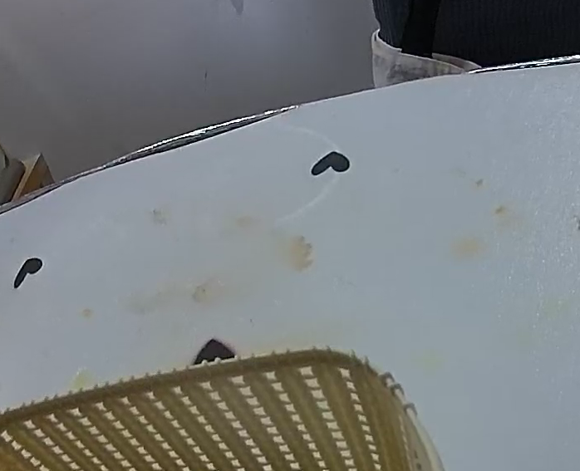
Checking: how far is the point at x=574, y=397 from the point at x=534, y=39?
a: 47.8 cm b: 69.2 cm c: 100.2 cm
a

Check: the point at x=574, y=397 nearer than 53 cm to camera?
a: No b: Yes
b

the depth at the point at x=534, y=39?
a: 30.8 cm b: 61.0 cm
b

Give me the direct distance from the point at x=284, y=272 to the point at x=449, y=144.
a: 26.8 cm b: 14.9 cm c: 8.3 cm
b

